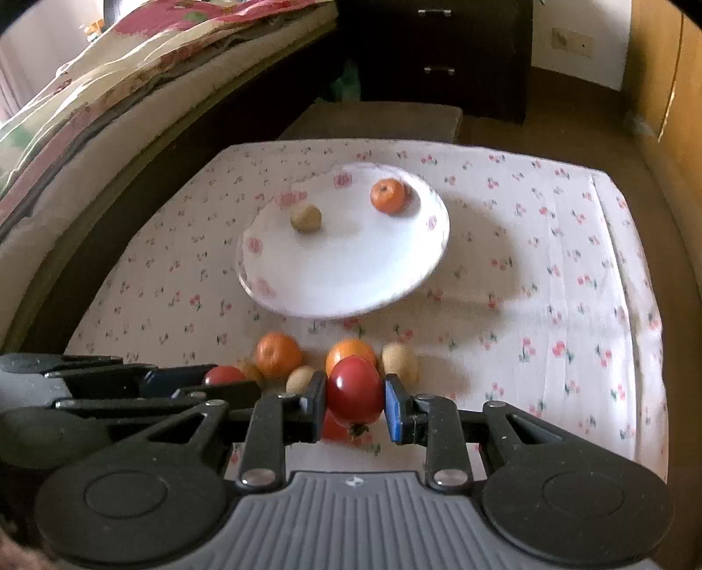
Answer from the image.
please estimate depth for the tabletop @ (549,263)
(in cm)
25.0
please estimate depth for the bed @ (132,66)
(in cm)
31.8
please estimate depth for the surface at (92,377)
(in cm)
12.5
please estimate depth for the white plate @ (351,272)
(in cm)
27.6
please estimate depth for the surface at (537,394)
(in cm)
19.6
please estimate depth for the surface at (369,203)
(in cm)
31.4
